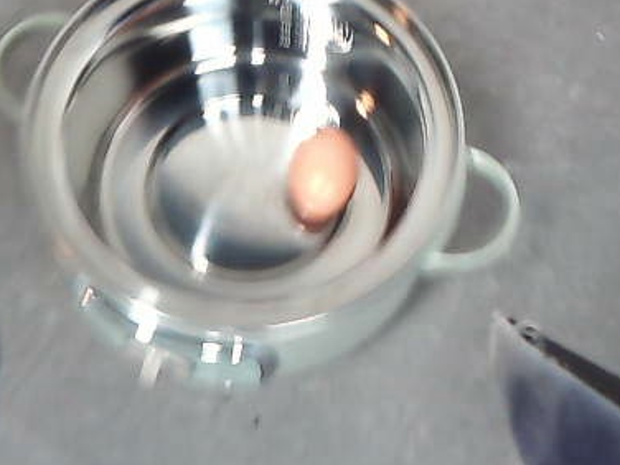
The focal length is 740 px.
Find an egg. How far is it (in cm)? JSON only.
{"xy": [324, 167], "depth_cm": 46.8}
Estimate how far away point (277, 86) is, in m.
0.48
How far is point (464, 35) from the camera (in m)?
0.57
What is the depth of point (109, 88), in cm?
43.4
